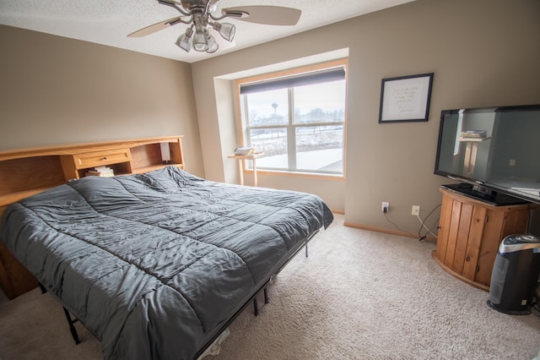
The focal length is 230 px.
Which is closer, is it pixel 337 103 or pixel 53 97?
pixel 53 97

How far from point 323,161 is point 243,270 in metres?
2.72

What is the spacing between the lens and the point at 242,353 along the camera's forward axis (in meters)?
1.43

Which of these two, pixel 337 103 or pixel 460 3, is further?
pixel 337 103

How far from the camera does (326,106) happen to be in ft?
11.3

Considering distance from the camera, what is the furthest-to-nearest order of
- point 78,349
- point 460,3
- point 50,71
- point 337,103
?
1. point 337,103
2. point 50,71
3. point 460,3
4. point 78,349

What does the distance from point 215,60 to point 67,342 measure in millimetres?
3635

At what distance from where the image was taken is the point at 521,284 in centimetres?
155

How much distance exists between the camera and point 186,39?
1602 mm

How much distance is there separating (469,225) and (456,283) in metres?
0.50

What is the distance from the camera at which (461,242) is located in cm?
193

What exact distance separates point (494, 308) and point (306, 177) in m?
2.50

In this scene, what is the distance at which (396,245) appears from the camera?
2.52 m

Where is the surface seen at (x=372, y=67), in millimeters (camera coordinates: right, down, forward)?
(1111, -1221, 2520)

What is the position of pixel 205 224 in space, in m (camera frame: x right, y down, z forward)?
(-0.48, 0.33, 1.72)

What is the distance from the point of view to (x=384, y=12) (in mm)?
2348

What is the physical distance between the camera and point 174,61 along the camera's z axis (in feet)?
11.8

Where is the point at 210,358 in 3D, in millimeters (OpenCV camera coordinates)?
(-358, 1075, 1400)

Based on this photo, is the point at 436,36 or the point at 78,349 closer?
the point at 78,349

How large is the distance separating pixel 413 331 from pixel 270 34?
3197 mm

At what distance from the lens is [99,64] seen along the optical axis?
2805 millimetres

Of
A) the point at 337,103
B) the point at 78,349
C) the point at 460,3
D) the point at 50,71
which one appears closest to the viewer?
the point at 78,349

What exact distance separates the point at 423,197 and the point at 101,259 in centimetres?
289
